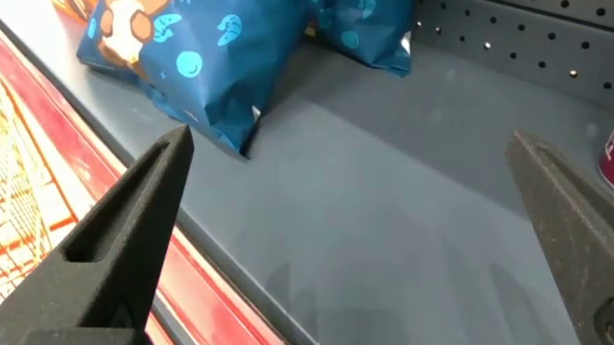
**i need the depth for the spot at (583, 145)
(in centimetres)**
25.2 cm

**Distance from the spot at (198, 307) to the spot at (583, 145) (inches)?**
9.8 in

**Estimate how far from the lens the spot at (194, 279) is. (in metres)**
0.201 m

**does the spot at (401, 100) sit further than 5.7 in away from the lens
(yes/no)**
yes

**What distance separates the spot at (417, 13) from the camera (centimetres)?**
35.3 cm

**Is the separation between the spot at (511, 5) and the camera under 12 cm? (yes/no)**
no

